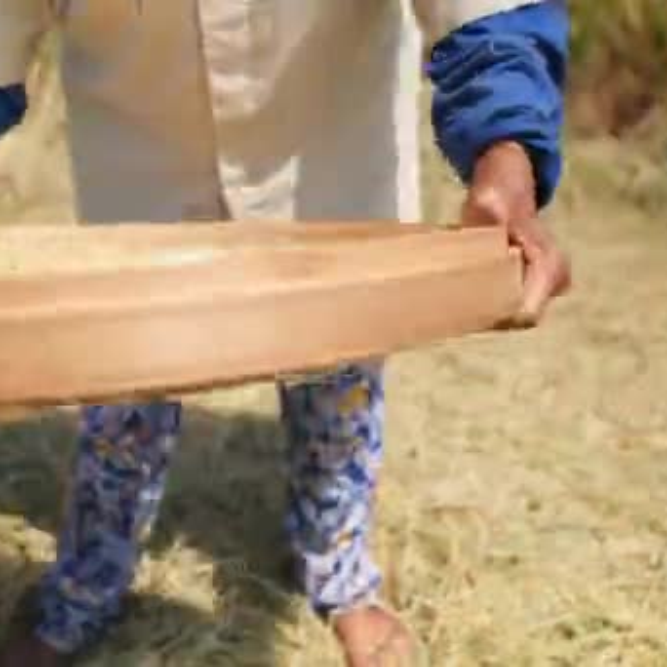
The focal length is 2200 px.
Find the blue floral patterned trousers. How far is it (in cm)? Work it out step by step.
Location: (139, 492)
Opposite edges: (57, 547), (381, 453)
Span in pixels = sqrt((381 - 57)**2 + (547 - 453)**2) = 337 px
Real span ~ 42.9 cm
Depth = focal length * real span / span in pixels = 2200 * 42.9 / 337 = 280.1 cm
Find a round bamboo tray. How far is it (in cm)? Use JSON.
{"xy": [61, 316], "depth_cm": 171.6}
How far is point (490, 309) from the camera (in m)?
1.830
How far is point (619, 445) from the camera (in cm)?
345.8
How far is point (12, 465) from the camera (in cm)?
336.9
